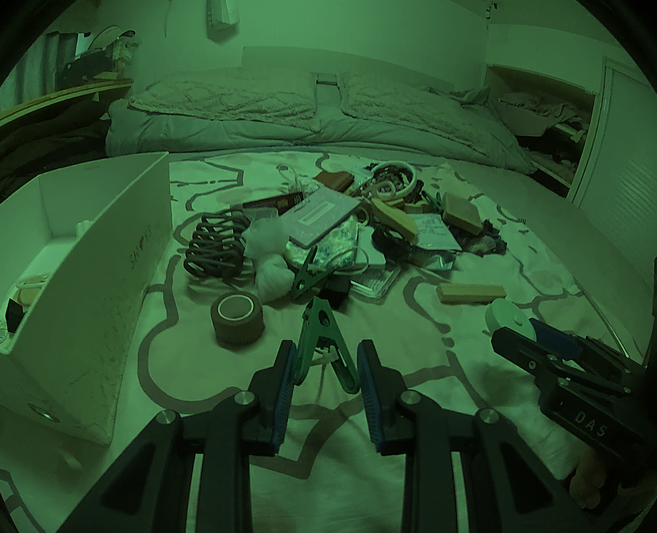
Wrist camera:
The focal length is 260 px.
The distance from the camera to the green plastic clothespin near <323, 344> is one hundred sixteen millimetres.
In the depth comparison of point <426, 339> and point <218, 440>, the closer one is point <218, 440>.
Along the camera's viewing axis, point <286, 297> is two hundred forty-one millimetres out.
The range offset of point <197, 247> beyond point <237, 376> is fifty-six millimetres.
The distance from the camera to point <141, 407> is one hundred thirty millimetres.
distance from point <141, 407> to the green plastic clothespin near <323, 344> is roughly one hundred forty-four millimetres
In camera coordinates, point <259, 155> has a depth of five hundred thirty-six millimetres.
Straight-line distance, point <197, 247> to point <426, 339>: two hundred twenty-five millimetres.
